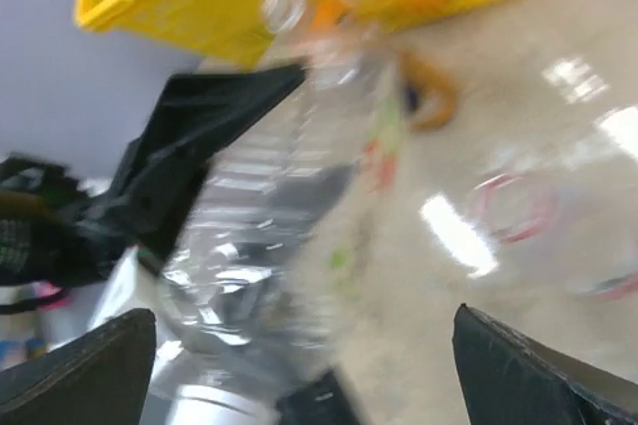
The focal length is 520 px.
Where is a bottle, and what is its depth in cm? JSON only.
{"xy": [272, 253], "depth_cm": 21.4}
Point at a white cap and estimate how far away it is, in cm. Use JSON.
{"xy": [228, 424], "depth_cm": 20.1}
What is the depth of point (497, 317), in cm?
44.5
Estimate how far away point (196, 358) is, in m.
0.221
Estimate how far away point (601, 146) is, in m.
0.405
